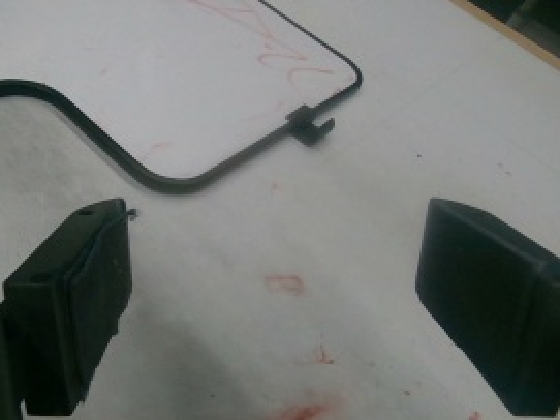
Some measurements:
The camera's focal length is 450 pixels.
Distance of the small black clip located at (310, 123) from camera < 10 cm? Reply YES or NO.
NO

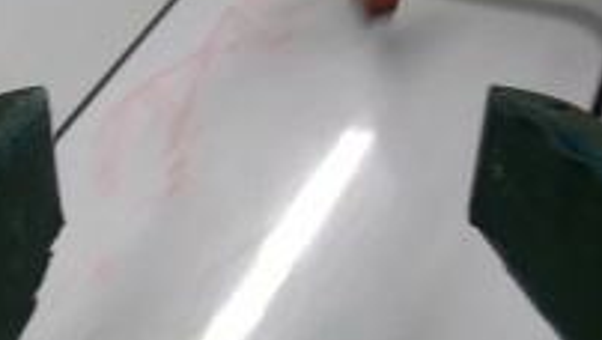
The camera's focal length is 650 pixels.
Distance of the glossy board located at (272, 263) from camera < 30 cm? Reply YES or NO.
YES

